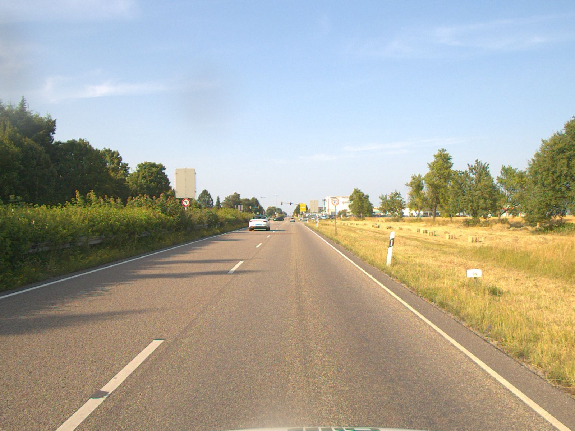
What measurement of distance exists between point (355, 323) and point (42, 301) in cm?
551

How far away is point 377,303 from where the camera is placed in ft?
33.1

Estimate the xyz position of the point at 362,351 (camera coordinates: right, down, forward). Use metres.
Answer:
(0.84, 1.46, 6.56)

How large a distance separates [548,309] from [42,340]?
7614 mm

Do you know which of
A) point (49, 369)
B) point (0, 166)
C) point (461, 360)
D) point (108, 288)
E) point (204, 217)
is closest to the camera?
point (49, 369)

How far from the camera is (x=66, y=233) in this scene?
623 inches

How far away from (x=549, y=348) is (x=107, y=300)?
7170 mm

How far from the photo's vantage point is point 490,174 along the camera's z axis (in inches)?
3119

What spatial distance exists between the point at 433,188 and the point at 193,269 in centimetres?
6548

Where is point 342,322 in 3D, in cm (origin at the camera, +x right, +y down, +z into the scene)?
(79, 146, 828)

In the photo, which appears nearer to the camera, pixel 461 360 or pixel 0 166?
pixel 461 360

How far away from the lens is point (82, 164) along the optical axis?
6931cm

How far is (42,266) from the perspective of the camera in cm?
1452

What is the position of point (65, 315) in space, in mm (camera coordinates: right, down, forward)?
(-3284, 1415, 8701)

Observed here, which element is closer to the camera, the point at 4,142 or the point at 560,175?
the point at 560,175

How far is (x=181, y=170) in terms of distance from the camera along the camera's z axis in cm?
4232

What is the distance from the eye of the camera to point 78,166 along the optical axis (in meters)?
68.8

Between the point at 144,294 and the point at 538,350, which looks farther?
the point at 144,294

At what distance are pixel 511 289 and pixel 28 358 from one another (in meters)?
9.87

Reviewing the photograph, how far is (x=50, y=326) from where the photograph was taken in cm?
796

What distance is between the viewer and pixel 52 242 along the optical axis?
51.9 feet

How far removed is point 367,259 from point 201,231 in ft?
68.9

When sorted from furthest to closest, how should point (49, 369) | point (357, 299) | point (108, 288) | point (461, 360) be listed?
point (108, 288) → point (357, 299) → point (461, 360) → point (49, 369)
